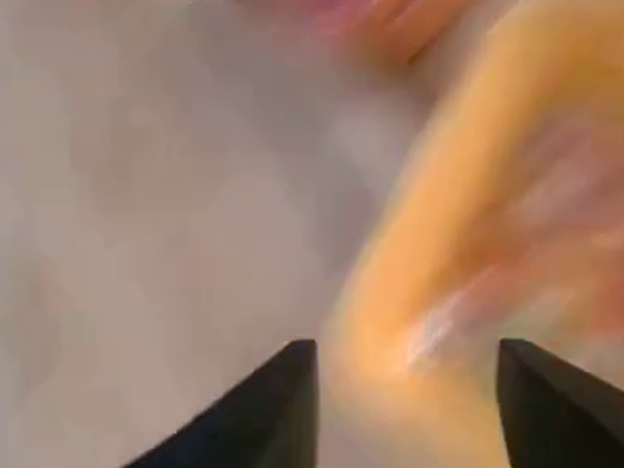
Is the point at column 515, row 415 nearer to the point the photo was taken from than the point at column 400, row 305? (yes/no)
yes
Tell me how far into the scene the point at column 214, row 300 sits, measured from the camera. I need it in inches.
Looks like 12.3 inches.
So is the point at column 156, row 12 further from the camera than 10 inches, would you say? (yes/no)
yes
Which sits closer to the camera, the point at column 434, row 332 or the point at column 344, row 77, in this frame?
The point at column 434, row 332, by the look of it.
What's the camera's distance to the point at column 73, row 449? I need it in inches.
It's about 13.2 inches away.
